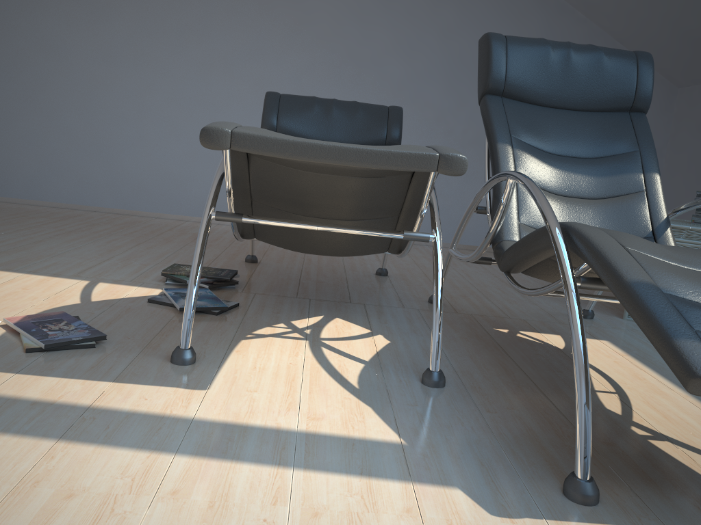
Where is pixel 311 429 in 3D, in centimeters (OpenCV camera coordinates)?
(-9, 40, 146)

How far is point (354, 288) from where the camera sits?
3.10 m

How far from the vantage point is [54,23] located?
4683mm

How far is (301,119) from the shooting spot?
10.2 feet

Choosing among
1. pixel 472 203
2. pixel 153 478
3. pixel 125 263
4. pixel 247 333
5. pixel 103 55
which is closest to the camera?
pixel 153 478

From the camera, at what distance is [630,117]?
258 cm

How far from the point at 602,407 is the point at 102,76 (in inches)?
174

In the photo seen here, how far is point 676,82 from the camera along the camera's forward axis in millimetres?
4895

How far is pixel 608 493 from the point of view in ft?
4.31

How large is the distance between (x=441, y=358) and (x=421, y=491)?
91 cm

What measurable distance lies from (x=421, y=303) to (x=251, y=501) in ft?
6.18

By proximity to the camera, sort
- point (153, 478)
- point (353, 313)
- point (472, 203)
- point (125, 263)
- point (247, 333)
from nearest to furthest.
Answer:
point (153, 478)
point (247, 333)
point (472, 203)
point (353, 313)
point (125, 263)

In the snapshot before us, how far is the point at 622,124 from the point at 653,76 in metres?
0.25

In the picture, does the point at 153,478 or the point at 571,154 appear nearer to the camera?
the point at 153,478

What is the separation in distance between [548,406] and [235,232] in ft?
3.95

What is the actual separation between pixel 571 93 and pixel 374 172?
1.19m

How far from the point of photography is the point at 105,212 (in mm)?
4931

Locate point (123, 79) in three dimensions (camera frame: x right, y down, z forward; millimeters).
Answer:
(-1785, -1440, 4775)

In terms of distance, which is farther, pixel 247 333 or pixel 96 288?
pixel 96 288

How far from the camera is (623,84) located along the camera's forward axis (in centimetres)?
257

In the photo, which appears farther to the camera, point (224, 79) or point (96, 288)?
point (224, 79)

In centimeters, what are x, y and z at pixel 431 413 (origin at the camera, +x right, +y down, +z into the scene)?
(22, 41, 164)

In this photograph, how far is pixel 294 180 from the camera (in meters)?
2.03
